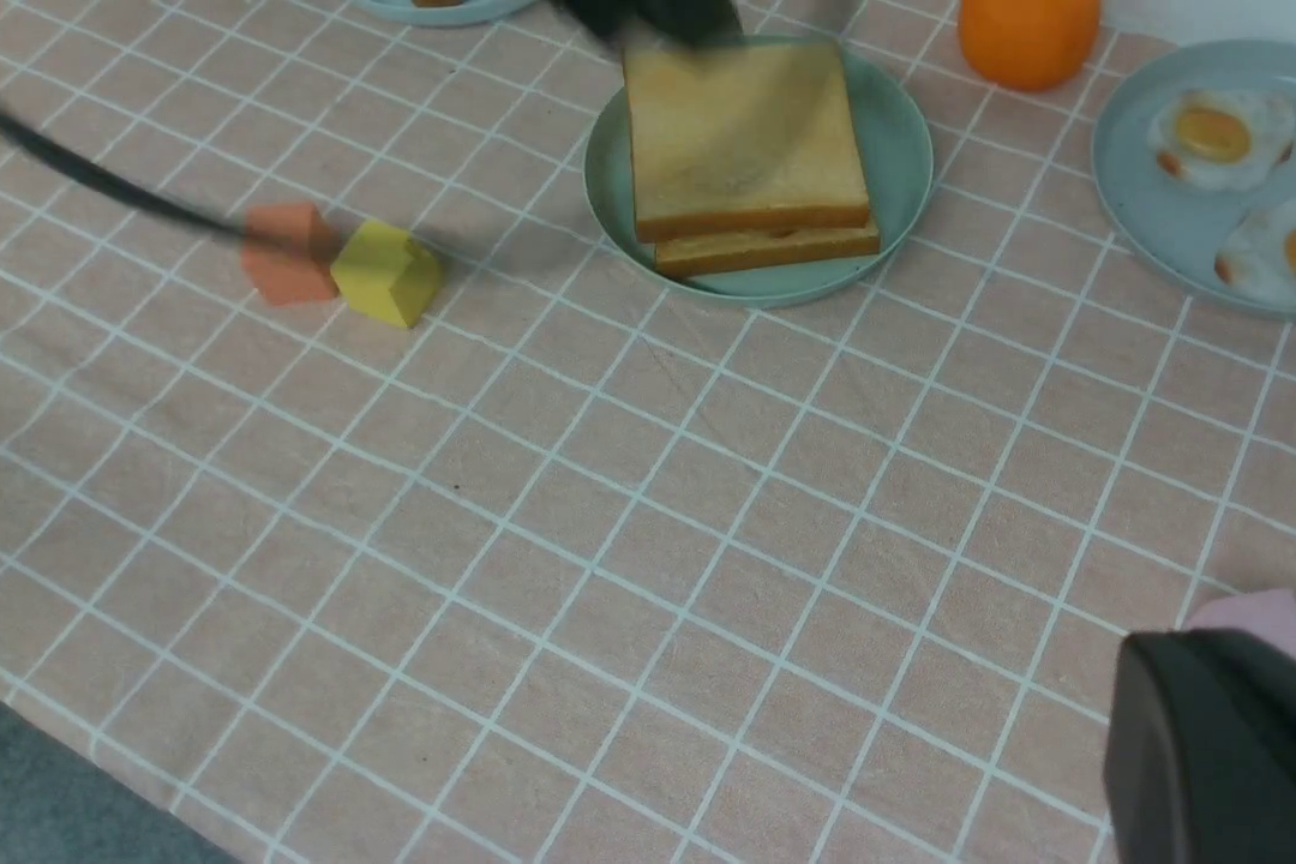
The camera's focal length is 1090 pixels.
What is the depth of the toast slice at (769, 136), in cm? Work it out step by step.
Actual size ≈ 11.3 cm
Edge pixels: (631, 147), (853, 130)
Size in the image = sqrt((853 - 631)^2 + (147 - 130)^2) = 223 px
Distance = focal length * actual size / size in the image = 1090 * 11.3 / 223 = 55.2 cm
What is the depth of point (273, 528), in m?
0.51
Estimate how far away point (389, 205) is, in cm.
59.9
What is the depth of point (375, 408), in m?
0.54
